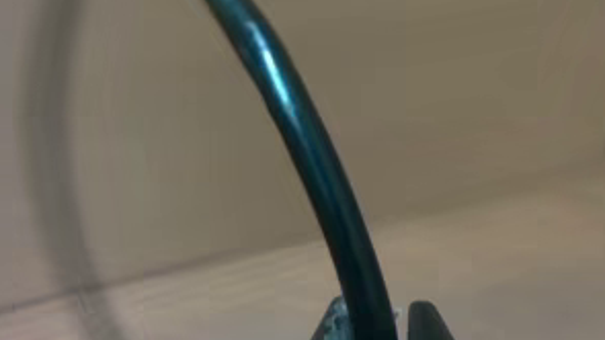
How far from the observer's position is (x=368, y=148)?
1.633 feet

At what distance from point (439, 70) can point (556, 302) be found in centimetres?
20.4

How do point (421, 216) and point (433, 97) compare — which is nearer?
point (433, 97)

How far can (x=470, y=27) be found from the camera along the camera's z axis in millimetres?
429

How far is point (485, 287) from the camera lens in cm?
51.9

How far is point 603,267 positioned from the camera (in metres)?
0.517

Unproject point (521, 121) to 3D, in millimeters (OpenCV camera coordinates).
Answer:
(178, -38, 519)

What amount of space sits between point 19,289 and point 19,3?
251 millimetres

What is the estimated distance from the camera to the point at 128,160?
17.83 inches

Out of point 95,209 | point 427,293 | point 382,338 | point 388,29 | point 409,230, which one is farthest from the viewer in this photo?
point 409,230

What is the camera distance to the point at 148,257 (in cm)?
53.4

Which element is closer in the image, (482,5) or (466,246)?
(482,5)

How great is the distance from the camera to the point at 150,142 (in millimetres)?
445

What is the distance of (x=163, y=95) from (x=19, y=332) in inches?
9.31

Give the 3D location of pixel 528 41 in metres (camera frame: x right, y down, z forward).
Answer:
(0.161, -0.090, 0.451)

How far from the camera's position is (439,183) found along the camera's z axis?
552 mm

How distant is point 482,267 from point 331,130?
0.172 meters

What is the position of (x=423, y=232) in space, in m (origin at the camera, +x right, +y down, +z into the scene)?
(0.102, 0.052, 0.555)

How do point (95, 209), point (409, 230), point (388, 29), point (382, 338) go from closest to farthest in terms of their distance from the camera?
point (382, 338) → point (388, 29) → point (95, 209) → point (409, 230)

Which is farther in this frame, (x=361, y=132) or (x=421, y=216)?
(x=421, y=216)

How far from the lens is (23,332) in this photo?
1.766ft

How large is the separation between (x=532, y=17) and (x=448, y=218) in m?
0.196

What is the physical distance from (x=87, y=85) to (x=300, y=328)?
23.6 centimetres
